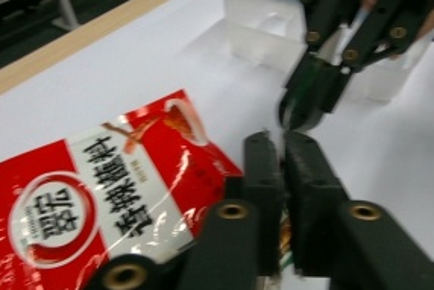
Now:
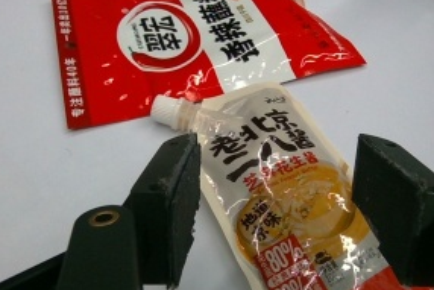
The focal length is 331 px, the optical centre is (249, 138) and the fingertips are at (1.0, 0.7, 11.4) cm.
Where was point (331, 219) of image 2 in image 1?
out of view
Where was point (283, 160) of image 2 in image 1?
out of view
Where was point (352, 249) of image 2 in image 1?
out of view
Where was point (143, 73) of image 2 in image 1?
[37, 272]
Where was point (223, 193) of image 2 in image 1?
out of view
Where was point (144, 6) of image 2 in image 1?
[38, 182]
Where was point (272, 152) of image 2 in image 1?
out of view
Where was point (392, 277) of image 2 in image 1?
out of view
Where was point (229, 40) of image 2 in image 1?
[124, 208]
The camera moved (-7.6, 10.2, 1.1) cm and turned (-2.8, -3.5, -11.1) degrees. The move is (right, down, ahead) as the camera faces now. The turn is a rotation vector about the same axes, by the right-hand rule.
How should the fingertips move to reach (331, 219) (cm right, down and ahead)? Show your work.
In image 1: out of view, so can't triangulate
Depth ~ 16.5 cm
Right of the camera = (x - centre x) * depth / focal length = (331 - 249) * 16.5 / 331 = 4.1 cm
Down from the camera = (y - centre y) * depth / focal length = (219 - 138) * 16.5 / 331 = 4.0 cm
From the fingertips = (right, down, depth) - fingertips = (4.1, 4.0, 16.5) - (1.0, 0.7, 11.4) = (3.1, 3.3, 5.1) cm
If I closed now, would that point be between the fingertips? no
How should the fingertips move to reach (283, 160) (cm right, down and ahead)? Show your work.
In image 1: out of view, so can't triangulate
Depth ~ 18.3 cm
Right of the camera = (x - centre x) * depth / focal length = (283 - 249) * 18.3 / 331 = 1.9 cm
Down from the camera = (y - centre y) * depth / focal length = (160 - 138) * 18.3 / 331 = 1.2 cm
From the fingertips = (right, down, depth) - fingertips = (1.9, 1.2, 18.3) - (1.0, 0.7, 11.4) = (0.9, 0.5, 6.9) cm
If I closed now, would that point be between the fingertips? no
